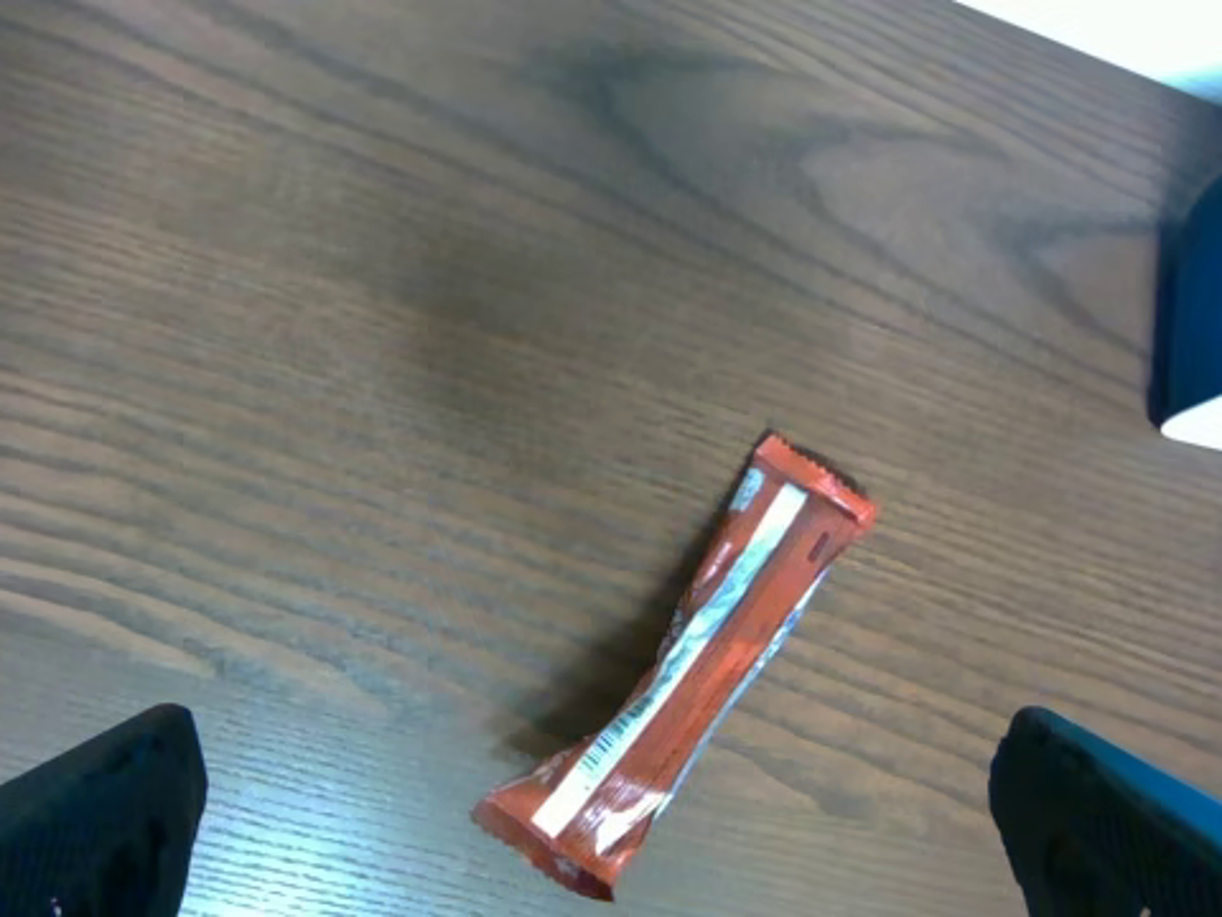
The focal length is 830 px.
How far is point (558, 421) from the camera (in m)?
0.308
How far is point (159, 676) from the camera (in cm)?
27.1
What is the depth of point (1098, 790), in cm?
7.6
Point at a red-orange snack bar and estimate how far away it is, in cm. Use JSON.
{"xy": [571, 813], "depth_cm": 25.6}
